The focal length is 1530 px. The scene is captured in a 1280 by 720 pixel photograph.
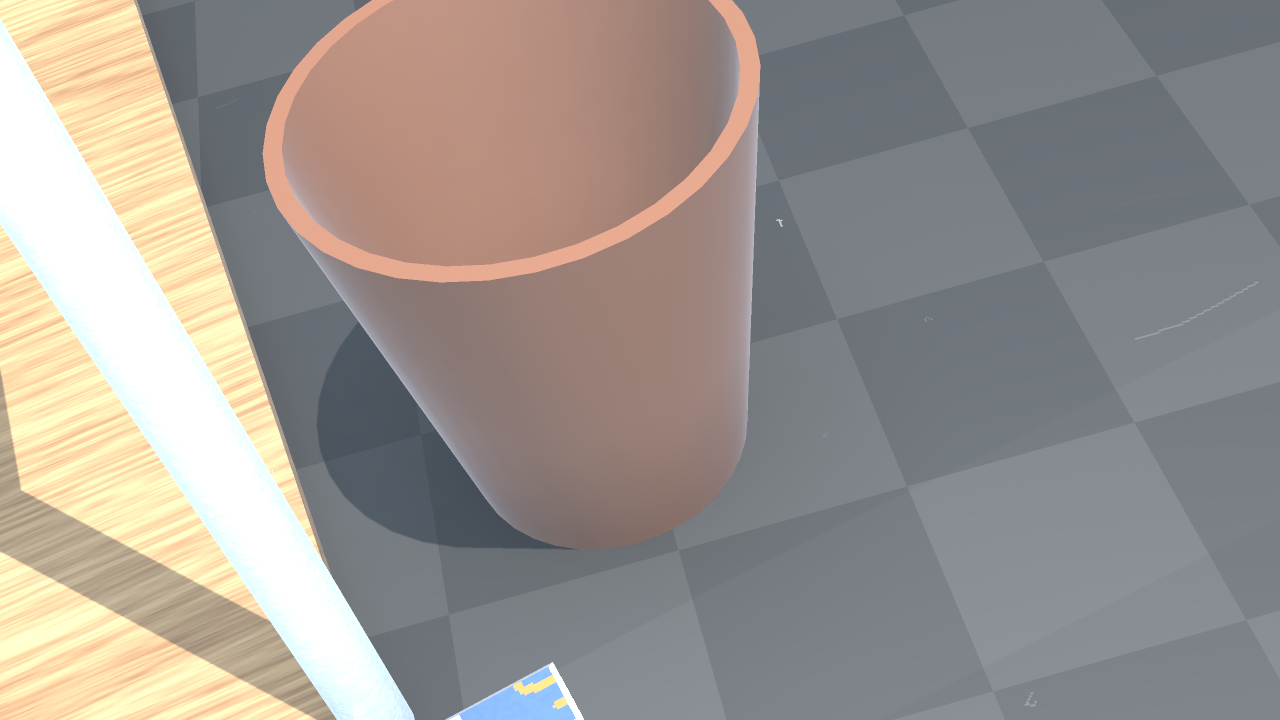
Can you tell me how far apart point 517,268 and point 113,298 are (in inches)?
2.19

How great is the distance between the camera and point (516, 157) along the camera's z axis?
28.1 cm

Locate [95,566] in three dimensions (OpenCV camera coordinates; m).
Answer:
(-0.102, 0.039, 0.288)

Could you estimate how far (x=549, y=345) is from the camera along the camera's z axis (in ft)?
0.73

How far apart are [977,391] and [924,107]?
81 mm

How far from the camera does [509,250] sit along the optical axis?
0.957 feet

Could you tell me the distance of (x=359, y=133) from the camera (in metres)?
0.26

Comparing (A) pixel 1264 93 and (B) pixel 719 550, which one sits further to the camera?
(A) pixel 1264 93

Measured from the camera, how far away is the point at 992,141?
33.0 centimetres

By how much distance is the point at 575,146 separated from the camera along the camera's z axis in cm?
28.0

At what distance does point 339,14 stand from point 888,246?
16.9 centimetres

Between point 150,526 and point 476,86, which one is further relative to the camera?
point 150,526

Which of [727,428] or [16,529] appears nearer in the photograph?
[727,428]

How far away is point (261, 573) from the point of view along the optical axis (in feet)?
0.71

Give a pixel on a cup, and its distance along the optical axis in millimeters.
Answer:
[529, 164], 282 millimeters

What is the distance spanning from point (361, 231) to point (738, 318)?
6.5 centimetres

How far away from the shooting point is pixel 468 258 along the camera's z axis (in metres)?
0.29

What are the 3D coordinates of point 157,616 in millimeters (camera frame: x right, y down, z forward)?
(-88, 47, 279)
